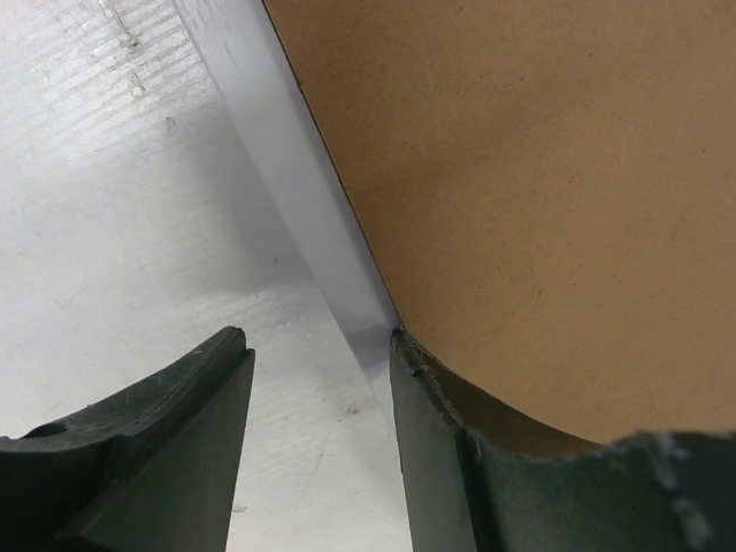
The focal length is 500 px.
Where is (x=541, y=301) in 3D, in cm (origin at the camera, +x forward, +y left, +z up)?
(16.4, -5.5, -0.8)

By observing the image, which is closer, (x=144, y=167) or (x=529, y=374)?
(x=144, y=167)

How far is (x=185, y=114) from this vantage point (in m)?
0.14

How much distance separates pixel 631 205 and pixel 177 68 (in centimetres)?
13.6

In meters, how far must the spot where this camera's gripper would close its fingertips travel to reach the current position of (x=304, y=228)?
0.03

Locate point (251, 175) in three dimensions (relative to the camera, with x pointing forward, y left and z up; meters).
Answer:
(0.147, 0.035, 0.030)

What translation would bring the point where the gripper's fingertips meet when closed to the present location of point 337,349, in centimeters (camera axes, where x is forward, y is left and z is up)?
(3.2, -0.4, -0.8)

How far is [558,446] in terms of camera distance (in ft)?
0.22

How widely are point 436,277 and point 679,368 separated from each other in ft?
0.32

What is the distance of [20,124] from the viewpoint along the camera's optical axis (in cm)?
12.9

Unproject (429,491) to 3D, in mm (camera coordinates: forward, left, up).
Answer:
(84, -10, -36)

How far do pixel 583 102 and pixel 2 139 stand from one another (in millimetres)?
159

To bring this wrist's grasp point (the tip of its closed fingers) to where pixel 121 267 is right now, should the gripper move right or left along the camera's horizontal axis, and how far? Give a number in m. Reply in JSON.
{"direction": "left", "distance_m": 0.063}

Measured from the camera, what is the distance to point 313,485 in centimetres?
21.1

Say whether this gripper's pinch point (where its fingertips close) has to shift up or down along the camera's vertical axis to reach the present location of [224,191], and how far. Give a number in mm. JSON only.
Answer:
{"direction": "up", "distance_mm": 44}

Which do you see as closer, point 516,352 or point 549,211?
point 549,211

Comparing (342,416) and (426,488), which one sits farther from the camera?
(342,416)

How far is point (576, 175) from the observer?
5.78 inches

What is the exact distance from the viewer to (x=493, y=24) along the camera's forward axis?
0.13 metres

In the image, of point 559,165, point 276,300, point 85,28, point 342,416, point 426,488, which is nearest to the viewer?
point 426,488

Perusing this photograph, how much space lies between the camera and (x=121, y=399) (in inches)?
3.41

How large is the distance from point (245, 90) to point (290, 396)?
110mm

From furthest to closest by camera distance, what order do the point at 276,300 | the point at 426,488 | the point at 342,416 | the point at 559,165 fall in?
the point at 342,416 > the point at 276,300 > the point at 559,165 > the point at 426,488

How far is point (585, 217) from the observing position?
6.02 inches

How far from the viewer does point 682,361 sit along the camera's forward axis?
18.1 cm

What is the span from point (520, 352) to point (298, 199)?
0.295ft

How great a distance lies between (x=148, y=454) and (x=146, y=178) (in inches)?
3.81
